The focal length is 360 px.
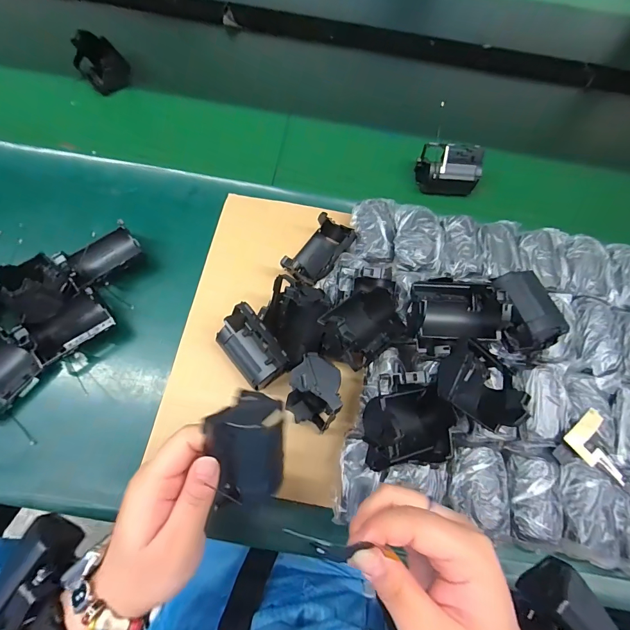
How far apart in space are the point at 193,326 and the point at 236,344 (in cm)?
7.0

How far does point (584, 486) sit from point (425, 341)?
0.171 metres

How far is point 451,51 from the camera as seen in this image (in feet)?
1.840

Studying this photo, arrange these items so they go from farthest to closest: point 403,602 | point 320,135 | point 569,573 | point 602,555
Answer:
point 320,135, point 602,555, point 569,573, point 403,602

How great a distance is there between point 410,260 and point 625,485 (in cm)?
25.8

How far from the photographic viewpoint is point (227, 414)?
8.94 inches

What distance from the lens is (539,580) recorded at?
21.4 cm

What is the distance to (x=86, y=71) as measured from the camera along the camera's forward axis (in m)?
0.487

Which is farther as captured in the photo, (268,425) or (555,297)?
(555,297)

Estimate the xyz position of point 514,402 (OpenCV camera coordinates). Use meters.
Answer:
(0.158, 0.069, 0.282)

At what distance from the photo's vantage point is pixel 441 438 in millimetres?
297

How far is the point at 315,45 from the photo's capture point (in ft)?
1.955

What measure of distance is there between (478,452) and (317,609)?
21.1 centimetres

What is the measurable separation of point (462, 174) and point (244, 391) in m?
0.354

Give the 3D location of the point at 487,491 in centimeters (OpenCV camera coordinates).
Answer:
(13.8, 14.1, 28.6)

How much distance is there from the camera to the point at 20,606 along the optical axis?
0.220 metres

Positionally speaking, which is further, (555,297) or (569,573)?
(555,297)

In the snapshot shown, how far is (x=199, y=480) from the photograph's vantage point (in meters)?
0.217

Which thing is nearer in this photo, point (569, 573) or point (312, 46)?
point (569, 573)

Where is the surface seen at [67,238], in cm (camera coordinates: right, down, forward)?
(-26.6, -8.3, 38.4)

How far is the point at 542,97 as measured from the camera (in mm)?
980

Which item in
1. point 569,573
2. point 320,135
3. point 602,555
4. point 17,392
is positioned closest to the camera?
point 569,573

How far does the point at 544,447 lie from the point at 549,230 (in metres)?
0.214
